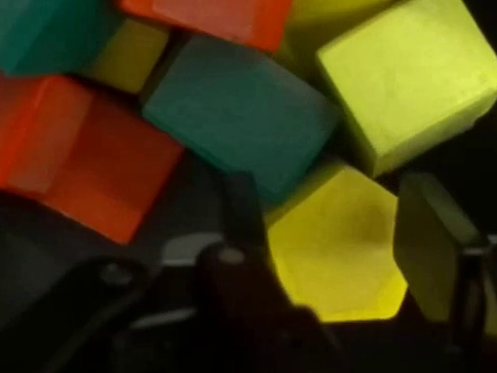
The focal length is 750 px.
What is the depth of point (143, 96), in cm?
17.4
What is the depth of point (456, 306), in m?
0.139
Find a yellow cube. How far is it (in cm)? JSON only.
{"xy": [414, 72], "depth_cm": 16.4}
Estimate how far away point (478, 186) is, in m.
0.186
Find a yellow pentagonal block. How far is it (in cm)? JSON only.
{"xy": [332, 224], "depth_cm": 17.3}
